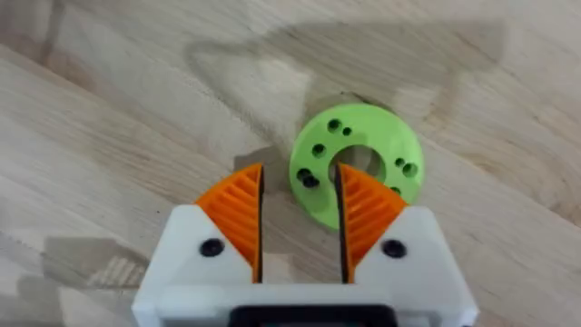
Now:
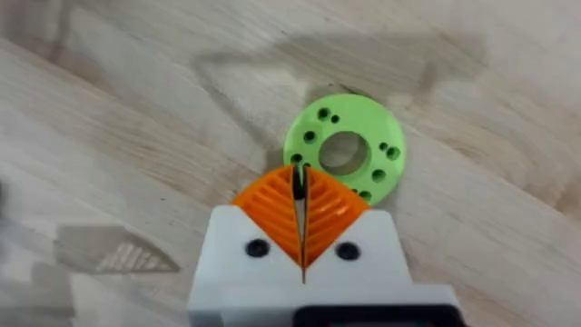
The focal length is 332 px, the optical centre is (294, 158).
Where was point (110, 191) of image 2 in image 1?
[102, 202]
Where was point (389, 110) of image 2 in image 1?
[406, 122]
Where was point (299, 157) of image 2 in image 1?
[306, 172]
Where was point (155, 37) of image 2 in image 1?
[152, 38]
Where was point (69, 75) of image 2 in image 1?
[59, 78]
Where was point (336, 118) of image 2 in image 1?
[348, 130]
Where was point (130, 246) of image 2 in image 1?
[122, 261]
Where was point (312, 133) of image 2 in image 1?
[321, 146]
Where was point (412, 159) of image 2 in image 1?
[430, 175]
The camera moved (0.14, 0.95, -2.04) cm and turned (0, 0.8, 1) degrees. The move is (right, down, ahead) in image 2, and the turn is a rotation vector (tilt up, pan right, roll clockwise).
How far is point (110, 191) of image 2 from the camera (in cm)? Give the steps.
Same point in image 1: (102, 202)
Lens distortion: small
Corrected for the turn = (102, 202) rotated by (0, -0.8, -1) degrees = (97, 206)
Parallax in y = 206 - 191 = 15 px
Pixels from centre = 206 - 158 = 48 px
Depth = (focal length * move down - pixels from centre * move ahead) / parallax = (332 * 0.95 - 48 * (-2.04)) / 15 = (315.4 - (-97.92)) / 15 = 413.32 / 15 = 27.6 cm
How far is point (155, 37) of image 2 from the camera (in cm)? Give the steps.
Same point in image 1: (152, 38)
Lens distortion: small
Corrected for the turn = (152, 38) rotated by (0, -0.8, -1) degrees = (144, 40)
Parallax in x = 144 - 155 = -11 px
Pixels from centre = 144 - 294 = -150 px
Depth = (focal length * move right - pixels from centre * move ahead) / parallax = (332 * 0.14 - (-150) * (-2.04)) / (-11) = (46.48 - 306) / (-11) = -259.52 / (-11) = 23.6 cm
